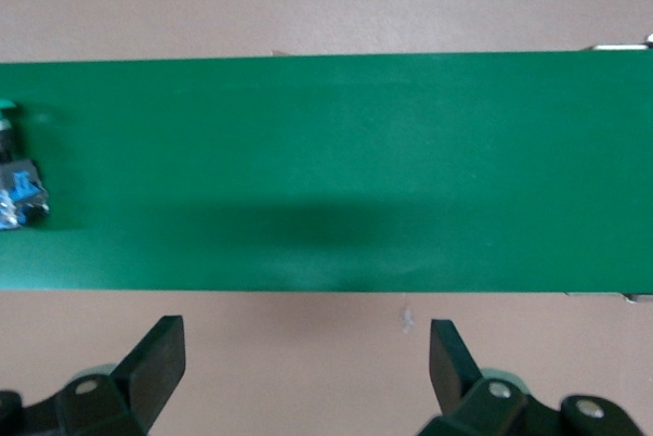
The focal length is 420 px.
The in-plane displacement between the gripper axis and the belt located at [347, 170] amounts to 17 mm right and 52 mm up.
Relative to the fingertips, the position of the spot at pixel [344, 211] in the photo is higher.
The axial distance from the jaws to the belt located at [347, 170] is 101 mm.
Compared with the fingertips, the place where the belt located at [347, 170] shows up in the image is higher.
